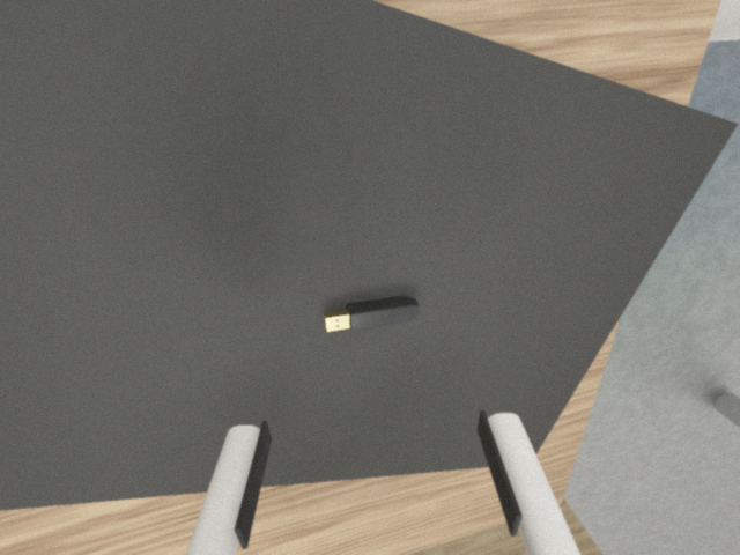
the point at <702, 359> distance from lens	1.729 metres
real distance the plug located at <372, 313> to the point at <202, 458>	0.140 metres
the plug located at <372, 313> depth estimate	0.188 metres
